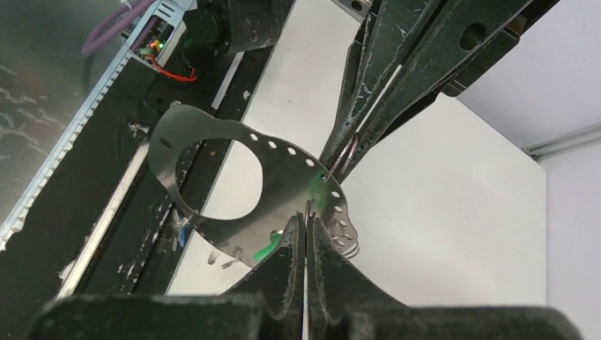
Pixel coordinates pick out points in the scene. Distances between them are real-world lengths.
| point (x=331, y=218) to point (x=204, y=58) straight line | 356 millimetres |
| nearer to lens (point (x=204, y=58) / point (x=419, y=282)) | point (x=204, y=58) |
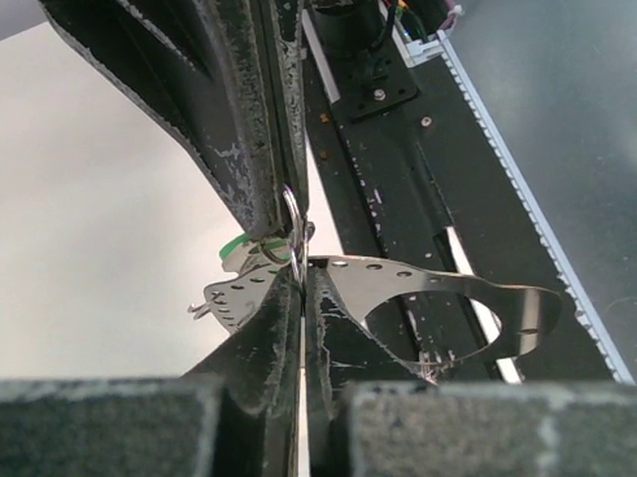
| point (x=140, y=289) to point (x=256, y=429) straight line | 499 millimetres |
| nearer to lens (point (x=481, y=402) / point (x=334, y=175)) | point (x=481, y=402) |
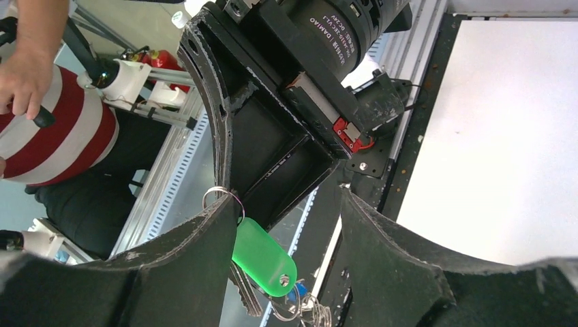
| point (x=108, y=62) to point (x=172, y=206) straight line | 488 millimetres |
| nearer to lens (point (x=301, y=268) / point (x=212, y=278)) | point (x=212, y=278) |
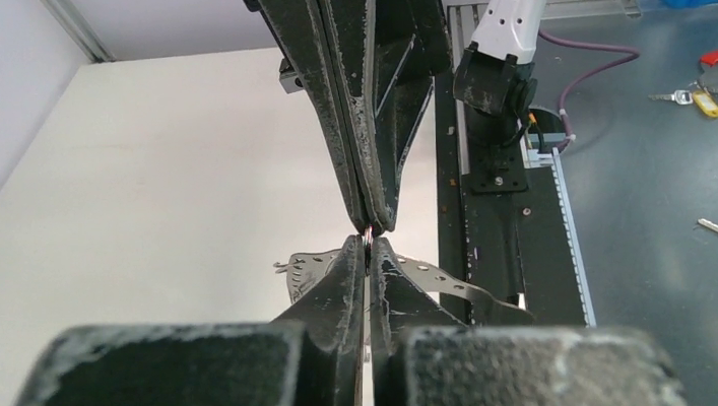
| point (x=212, y=98) to point (x=324, y=217) straight line | 338 millimetres |
| nearer to lens (point (x=657, y=192) / point (x=144, y=182)) | point (x=657, y=192) |
